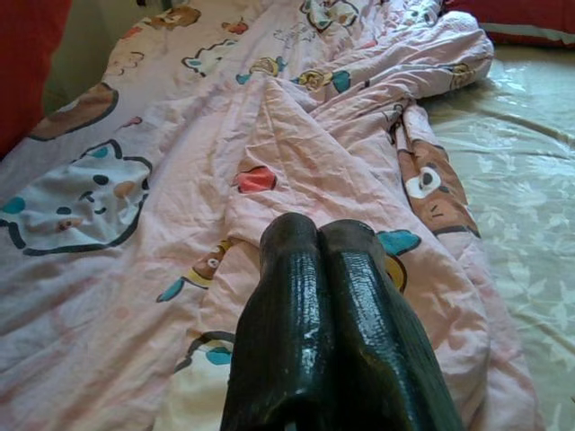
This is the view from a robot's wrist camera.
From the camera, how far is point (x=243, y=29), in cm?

94.6

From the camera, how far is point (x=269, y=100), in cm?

57.0

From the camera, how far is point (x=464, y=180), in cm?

57.5

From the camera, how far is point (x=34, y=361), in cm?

34.8

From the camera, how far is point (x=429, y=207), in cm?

46.3

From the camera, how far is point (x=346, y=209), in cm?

42.9

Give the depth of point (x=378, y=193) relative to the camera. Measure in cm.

43.7

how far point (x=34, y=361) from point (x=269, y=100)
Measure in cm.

44.6

